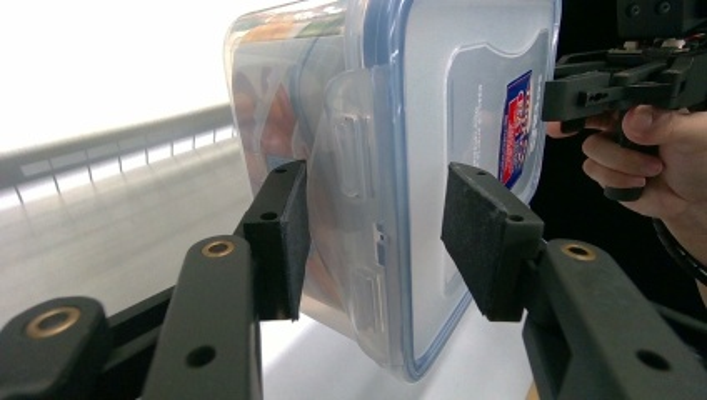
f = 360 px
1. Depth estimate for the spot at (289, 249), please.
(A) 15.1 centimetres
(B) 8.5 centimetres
B
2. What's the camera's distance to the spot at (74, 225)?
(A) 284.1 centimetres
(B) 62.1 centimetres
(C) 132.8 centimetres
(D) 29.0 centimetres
D
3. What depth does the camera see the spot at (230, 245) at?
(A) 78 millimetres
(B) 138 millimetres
A
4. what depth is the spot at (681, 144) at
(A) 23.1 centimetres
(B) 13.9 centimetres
A
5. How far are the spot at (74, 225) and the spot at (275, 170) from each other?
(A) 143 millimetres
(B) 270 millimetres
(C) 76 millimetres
B
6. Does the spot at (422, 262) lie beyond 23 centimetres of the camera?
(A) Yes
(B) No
B
